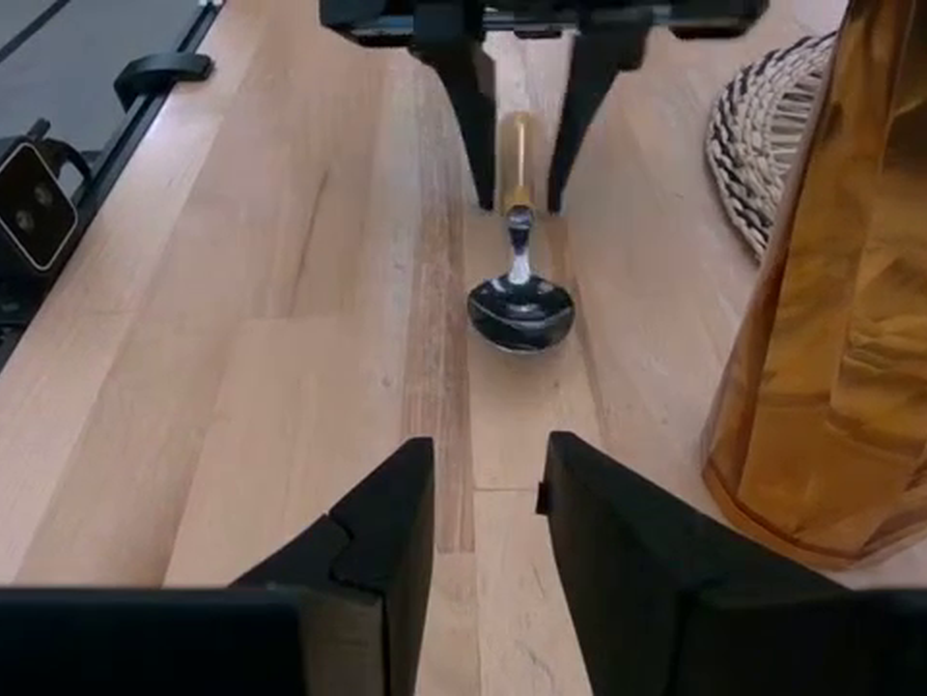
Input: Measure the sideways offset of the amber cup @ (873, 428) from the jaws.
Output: 9.2 centimetres to the right.
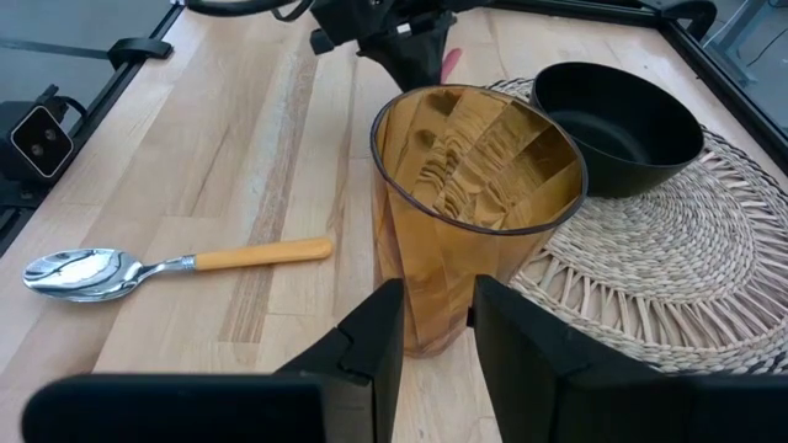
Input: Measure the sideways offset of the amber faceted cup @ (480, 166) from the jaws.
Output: 3.5 centimetres to the right.
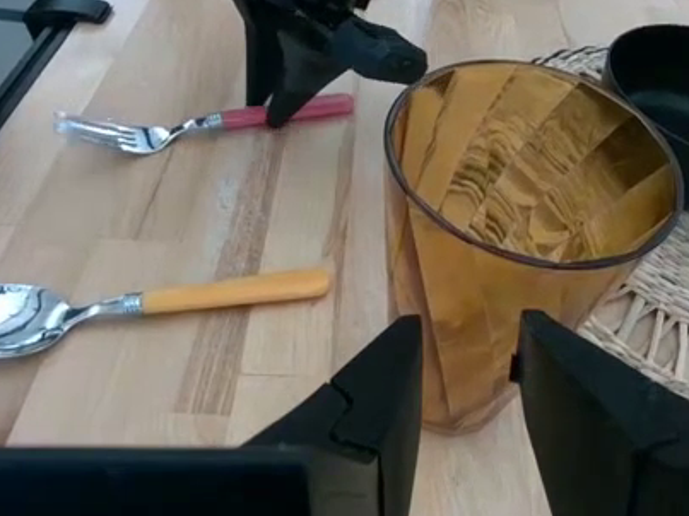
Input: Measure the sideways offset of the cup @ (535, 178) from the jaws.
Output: 3.9 centimetres to the right.
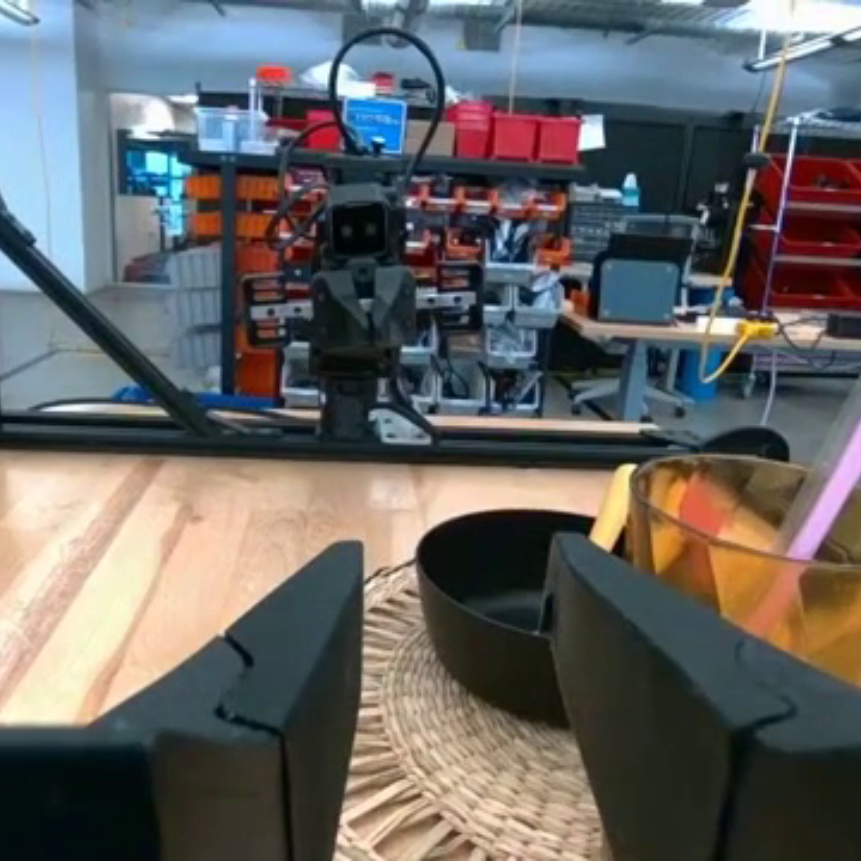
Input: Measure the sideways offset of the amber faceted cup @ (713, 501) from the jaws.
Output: 11.0 centimetres to the right.
